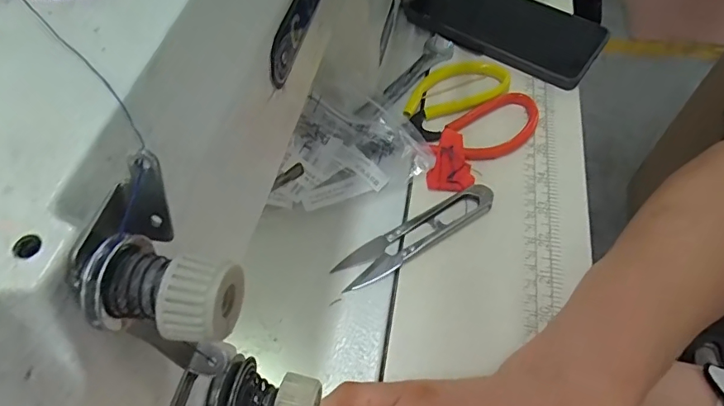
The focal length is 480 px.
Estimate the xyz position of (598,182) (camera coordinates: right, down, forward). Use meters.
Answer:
(0.534, -0.046, 1.081)

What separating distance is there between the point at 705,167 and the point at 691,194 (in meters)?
0.024

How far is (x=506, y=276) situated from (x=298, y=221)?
0.139m

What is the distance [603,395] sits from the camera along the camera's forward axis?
0.722 ft

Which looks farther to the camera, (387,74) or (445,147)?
(387,74)

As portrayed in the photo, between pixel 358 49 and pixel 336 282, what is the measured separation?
6.05 inches

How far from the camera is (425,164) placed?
341 mm

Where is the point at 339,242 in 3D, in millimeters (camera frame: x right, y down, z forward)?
(-15, 26, 318)

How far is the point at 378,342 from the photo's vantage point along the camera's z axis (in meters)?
0.284

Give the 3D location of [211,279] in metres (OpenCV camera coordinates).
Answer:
(-0.024, 0.012, 0.075)

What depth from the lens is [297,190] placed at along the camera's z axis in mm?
327

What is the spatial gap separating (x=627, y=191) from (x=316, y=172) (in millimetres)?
985

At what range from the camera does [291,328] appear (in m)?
0.289

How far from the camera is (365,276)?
1.003ft

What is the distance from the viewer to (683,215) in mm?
283

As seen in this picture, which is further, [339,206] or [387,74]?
[387,74]

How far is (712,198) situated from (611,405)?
0.149 meters

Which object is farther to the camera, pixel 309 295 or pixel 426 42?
pixel 426 42

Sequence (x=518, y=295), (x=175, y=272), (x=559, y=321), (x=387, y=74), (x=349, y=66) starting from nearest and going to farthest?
(x=175, y=272)
(x=559, y=321)
(x=518, y=295)
(x=349, y=66)
(x=387, y=74)

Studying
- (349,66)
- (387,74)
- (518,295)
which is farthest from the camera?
(387,74)

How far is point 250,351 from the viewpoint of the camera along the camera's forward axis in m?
0.281

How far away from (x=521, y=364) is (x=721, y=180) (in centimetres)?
16.9

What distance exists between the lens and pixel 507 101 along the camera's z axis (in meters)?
0.372
